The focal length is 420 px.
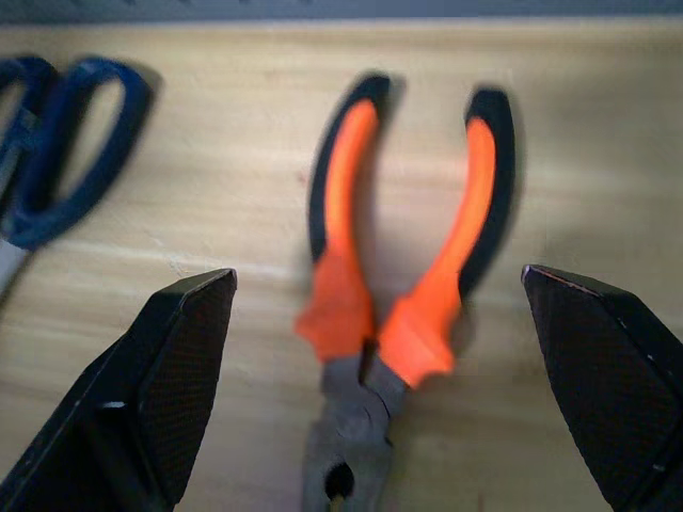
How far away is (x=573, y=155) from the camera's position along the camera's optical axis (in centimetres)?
12.2

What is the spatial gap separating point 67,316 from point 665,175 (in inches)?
7.34

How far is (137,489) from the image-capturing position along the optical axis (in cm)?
6.1

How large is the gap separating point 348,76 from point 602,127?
8.2cm

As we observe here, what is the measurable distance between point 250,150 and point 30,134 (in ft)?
0.298

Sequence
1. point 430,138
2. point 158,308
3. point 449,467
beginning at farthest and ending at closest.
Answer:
point 430,138 > point 449,467 > point 158,308

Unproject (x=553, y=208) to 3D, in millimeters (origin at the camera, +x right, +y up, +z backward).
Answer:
(61, 13, -118)

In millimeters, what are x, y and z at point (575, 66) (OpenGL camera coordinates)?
(74, 59, -130)

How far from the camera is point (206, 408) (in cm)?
8.3

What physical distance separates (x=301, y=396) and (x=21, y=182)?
5.14 inches

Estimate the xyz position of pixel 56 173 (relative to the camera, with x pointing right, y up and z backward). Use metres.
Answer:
(-0.108, 0.032, -0.161)

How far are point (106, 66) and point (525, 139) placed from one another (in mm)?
157

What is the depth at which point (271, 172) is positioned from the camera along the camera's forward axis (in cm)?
14.0

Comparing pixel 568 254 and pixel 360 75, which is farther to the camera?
pixel 360 75

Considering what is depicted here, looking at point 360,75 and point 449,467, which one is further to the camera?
point 360,75

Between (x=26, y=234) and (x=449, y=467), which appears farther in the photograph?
(x=26, y=234)

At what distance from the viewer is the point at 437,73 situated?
5.49 inches

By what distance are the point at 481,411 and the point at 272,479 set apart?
0.187 feet

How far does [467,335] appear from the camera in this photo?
11.3 cm

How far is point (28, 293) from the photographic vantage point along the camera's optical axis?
0.145 metres

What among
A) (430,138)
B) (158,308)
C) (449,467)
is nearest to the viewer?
(158,308)

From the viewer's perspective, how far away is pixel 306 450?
4.36 inches

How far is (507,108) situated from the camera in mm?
129
